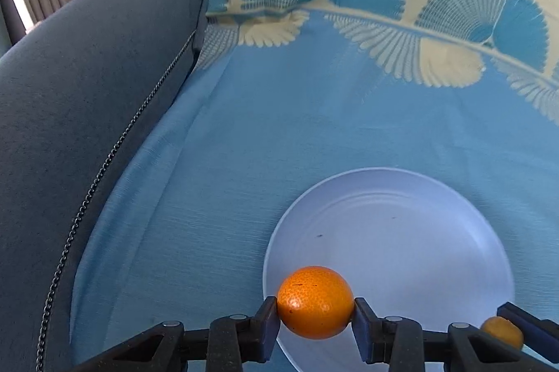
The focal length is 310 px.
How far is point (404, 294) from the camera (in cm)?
22.8
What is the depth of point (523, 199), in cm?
28.5
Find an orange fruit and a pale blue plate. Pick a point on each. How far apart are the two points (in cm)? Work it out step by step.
Orange fruit: pixel (315, 300), depth ~ 12.6 cm
Pale blue plate: pixel (411, 247), depth ~ 24.6 cm
Offset across the image ~ 8.0 cm
Depth offset = 24.6 - 12.6 = 12.0 cm
Total distance = sqrt(offset across the image**2 + depth offset**2) = sqrt(8.0**2 + 12.0**2) = 14.4 cm
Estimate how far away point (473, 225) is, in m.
0.243
